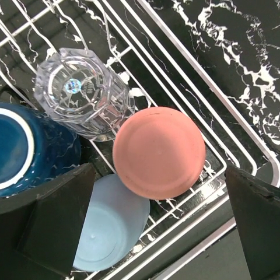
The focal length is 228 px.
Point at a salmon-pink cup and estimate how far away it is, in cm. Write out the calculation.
Location: (158, 152)
Edges: (112, 153), (205, 153)
Size in the image = 205 - 112 = 93 px
Physical size ≈ 6.0 cm
Depth = focal length * physical size / size in the image = 228 * 6.0 / 93 = 14.7 cm
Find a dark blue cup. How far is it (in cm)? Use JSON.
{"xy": [11, 148], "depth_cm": 19.2}
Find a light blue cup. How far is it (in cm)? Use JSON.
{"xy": [110, 224], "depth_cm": 16.6}
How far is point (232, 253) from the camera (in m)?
0.281
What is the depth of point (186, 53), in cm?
30.3
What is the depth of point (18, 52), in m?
0.310
